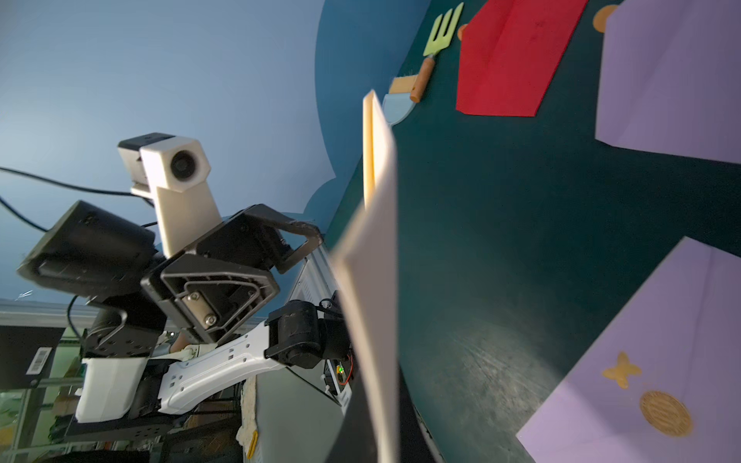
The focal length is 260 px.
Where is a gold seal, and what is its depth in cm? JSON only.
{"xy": [665, 412], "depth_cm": 19.0}
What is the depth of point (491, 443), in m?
0.272
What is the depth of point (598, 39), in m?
0.291
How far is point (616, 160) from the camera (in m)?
0.250
